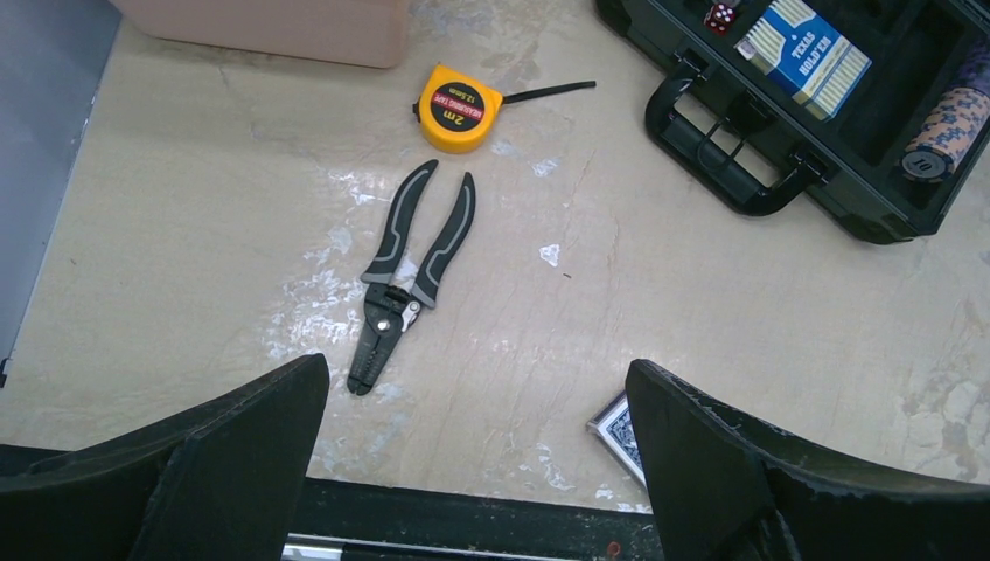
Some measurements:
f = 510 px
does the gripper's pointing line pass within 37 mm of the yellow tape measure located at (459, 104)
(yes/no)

No

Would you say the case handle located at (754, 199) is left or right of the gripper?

The case handle located at (754, 199)? right.

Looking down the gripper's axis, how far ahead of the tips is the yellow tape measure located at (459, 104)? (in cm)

About 26.8 cm along the axis.

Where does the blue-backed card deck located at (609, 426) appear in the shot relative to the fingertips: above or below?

In the shot, the blue-backed card deck located at (609, 426) is below the fingertips.

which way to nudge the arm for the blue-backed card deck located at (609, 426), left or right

Right, judging by the image.

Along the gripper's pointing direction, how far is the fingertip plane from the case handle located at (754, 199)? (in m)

About 0.237 m along the axis.

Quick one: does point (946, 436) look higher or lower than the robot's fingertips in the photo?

Point (946, 436) is lower in the photo.

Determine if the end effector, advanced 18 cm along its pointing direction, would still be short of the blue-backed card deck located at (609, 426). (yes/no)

No

